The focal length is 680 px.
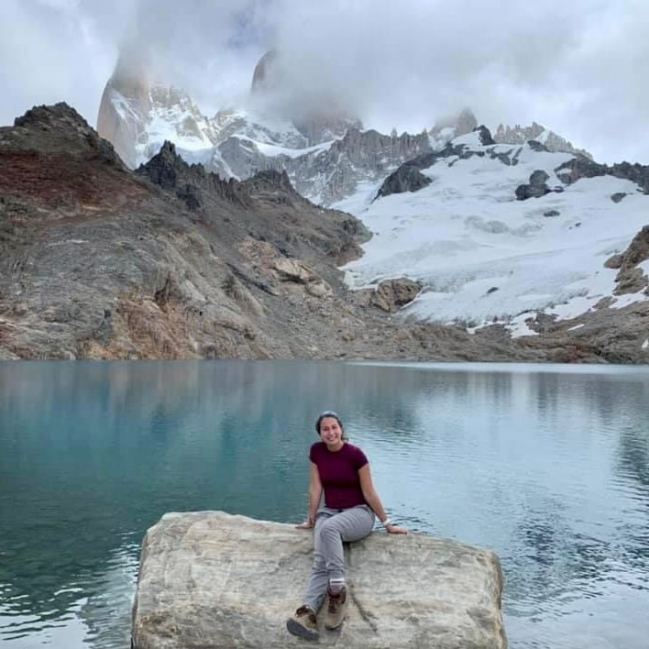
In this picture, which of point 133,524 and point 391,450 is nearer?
point 133,524

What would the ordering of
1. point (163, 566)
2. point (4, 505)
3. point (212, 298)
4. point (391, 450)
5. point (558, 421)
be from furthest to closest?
point (212, 298) > point (558, 421) > point (391, 450) > point (4, 505) > point (163, 566)

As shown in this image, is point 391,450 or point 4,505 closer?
point 4,505

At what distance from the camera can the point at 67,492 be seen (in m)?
12.6

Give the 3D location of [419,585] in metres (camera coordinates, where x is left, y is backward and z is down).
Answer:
(-0.82, -5.91, 2.26)

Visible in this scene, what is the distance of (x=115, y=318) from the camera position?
197 ft

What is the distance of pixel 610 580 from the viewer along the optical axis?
924 centimetres

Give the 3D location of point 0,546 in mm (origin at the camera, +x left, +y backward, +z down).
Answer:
(4450, -9364, 3053)

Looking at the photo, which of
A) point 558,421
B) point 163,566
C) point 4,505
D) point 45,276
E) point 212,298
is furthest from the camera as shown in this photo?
point 212,298

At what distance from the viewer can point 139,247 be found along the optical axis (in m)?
68.3

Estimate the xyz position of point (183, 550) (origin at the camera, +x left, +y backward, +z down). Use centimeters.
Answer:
(132, -638, 211)

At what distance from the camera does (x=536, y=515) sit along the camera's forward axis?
1256cm

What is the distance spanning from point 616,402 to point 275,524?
3008 centimetres

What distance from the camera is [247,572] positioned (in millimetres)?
6117

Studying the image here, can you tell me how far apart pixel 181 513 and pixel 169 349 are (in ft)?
190

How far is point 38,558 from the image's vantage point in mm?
8987

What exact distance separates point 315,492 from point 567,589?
4200 mm

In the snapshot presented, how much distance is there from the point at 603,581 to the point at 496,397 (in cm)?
2697

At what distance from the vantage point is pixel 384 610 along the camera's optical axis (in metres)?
5.76

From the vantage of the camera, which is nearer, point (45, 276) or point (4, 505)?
point (4, 505)

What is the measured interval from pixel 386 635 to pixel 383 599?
316mm

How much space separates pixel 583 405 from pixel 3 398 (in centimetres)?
2503

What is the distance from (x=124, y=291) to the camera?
204 ft
